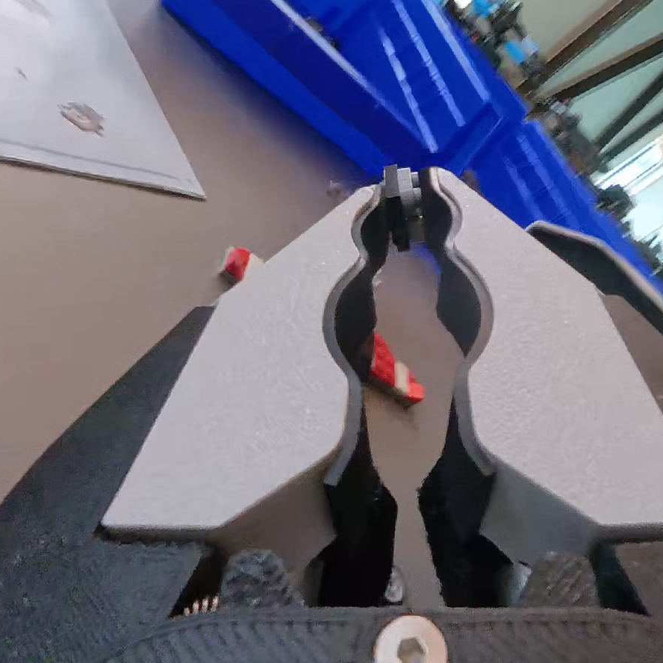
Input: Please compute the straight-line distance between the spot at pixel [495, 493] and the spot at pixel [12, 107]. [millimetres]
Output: 204
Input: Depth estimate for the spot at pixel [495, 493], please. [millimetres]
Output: 71
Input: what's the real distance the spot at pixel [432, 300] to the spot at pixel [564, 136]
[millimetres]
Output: 4076
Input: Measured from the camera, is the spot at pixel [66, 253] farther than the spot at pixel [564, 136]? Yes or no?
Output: No.
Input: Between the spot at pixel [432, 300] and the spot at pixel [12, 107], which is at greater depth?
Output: spot at pixel [432, 300]
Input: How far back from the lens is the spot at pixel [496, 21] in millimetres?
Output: 2137
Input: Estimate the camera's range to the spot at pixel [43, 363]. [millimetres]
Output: 166
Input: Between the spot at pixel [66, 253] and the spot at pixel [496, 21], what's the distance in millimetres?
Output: 2402
